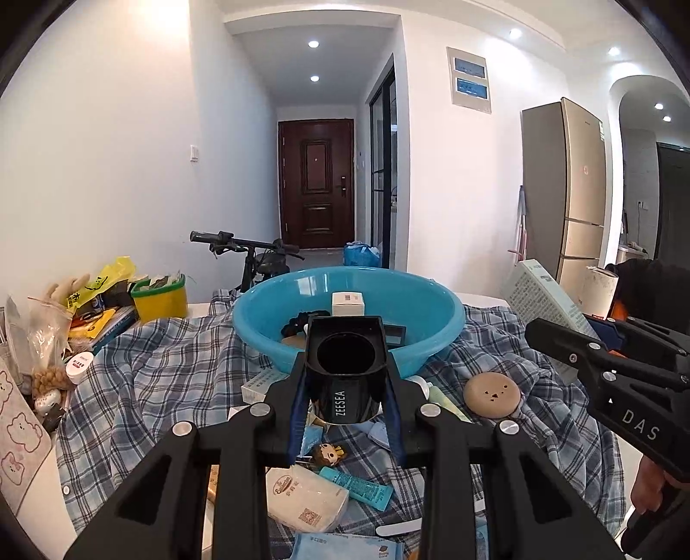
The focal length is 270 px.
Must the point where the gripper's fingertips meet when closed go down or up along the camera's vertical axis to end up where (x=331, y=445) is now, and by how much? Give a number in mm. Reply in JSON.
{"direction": "down", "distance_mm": 124}

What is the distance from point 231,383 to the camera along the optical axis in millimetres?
324

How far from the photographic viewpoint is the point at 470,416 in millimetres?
277

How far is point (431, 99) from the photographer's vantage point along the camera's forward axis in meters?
1.32

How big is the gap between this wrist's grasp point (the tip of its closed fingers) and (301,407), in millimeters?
47

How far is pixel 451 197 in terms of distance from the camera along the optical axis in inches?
62.24

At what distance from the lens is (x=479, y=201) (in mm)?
1598

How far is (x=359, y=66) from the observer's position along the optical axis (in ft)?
6.86

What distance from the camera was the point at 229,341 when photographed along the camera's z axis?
40.8cm

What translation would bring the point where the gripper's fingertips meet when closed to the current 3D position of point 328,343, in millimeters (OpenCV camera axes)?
(-6, -14, -28)

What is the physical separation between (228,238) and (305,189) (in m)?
3.50

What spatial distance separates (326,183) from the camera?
398.7cm

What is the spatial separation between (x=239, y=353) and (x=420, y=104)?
1.73 meters

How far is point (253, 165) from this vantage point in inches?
94.86

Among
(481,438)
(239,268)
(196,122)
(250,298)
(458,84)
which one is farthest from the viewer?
(239,268)

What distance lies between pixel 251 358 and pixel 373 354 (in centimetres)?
35.6

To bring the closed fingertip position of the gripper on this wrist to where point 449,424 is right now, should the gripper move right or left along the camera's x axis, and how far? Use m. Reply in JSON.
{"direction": "right", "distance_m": 0.032}

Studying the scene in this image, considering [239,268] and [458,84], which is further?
[239,268]

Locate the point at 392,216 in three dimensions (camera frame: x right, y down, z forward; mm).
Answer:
(477, -750, 2566)

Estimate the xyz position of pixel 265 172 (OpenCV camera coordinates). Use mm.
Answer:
(-981, -1457, 2938)

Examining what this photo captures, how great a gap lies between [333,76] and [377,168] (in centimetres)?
132.8

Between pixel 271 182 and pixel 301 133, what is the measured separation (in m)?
1.08

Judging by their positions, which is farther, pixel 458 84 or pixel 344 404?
pixel 458 84

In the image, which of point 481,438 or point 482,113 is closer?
point 481,438

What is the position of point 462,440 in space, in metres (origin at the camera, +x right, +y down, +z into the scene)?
(0.034, 0.042, 0.062)

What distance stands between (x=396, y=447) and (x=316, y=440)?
20.5 cm

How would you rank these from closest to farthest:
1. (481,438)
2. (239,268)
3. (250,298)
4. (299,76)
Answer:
(481,438)
(250,298)
(239,268)
(299,76)
